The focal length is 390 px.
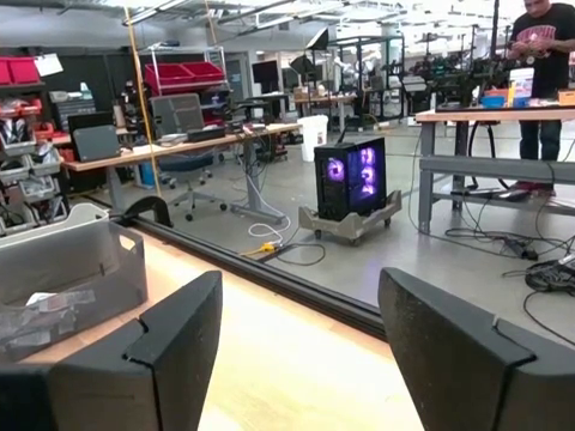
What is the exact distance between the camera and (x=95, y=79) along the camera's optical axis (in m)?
4.19

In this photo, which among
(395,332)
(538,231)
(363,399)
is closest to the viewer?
(395,332)

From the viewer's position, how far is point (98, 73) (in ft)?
13.84

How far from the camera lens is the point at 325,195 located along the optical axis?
2.57 meters

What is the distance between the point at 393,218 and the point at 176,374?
9.413 feet

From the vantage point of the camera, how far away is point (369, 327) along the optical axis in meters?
0.39

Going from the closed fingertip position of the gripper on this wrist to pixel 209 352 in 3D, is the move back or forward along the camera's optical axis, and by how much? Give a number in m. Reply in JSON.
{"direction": "back", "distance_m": 0.022}

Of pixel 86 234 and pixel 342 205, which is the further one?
pixel 342 205

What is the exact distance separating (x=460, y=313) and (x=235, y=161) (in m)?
4.80

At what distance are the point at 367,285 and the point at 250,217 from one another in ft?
4.55

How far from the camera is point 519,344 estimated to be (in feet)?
0.22

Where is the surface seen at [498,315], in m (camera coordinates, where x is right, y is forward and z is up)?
(0.872, 1.657, -0.415)

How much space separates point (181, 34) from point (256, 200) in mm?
2777

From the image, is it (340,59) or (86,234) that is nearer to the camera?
(86,234)

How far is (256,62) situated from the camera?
15.118 feet

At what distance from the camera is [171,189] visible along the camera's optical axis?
3.97 metres

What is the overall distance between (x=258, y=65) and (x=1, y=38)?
2.82m

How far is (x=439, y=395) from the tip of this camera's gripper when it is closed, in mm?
44

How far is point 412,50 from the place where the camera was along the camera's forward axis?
4580 millimetres

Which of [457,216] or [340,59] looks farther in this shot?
[340,59]

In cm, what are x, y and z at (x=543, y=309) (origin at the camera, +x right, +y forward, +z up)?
(106.1, 167.6, -39.2)

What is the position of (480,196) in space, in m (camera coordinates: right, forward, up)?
(1.165, 2.424, 0.112)

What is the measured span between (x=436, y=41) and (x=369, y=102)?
36.52 inches

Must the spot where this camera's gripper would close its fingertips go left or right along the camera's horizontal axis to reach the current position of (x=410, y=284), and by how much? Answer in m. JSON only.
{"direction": "right", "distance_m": 0.026}

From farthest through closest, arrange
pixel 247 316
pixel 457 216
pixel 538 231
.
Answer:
pixel 457 216
pixel 538 231
pixel 247 316

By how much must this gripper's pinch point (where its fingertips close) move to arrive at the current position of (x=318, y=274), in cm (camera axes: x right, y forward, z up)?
(15.7, 199.2, -29.9)

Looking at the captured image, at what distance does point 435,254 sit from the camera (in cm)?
224.0
